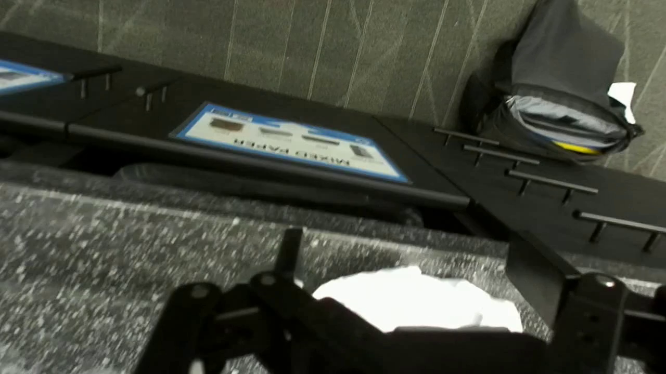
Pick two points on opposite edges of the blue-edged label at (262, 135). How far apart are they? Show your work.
Physical size ≈ 28.6 cm
Edges: (188, 119), (393, 164)
Apparent size = √((393 − 188)² + (164 − 119)²) = 210 px
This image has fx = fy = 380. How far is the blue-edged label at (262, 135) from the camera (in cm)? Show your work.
Distance = focal length × physical size ÷ apparent size = 380 × 28.6 ÷ 210 = 51.8 cm
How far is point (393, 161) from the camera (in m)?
0.557
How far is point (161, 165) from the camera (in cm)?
41.9
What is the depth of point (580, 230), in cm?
44.9
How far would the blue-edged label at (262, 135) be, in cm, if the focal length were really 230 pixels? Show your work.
Distance = focal length × physical size ÷ apparent size = 230 × 28.6 ÷ 210 = 31.3 cm
